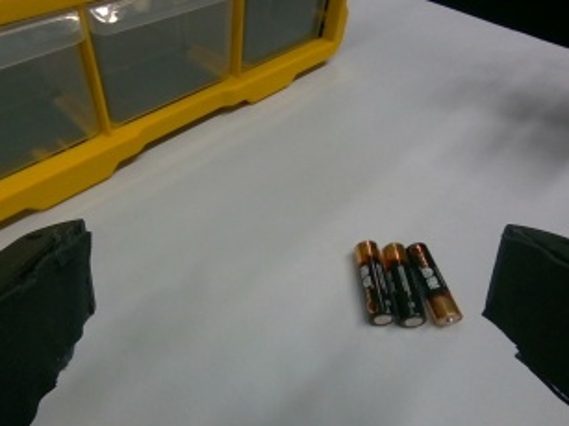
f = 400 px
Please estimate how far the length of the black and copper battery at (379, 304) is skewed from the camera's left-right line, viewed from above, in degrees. Approximately 86°
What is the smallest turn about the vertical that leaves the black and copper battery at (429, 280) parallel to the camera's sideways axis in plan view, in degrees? Approximately 77°
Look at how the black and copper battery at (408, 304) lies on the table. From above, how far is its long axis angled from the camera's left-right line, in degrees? Approximately 86°
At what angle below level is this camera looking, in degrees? Approximately 46°
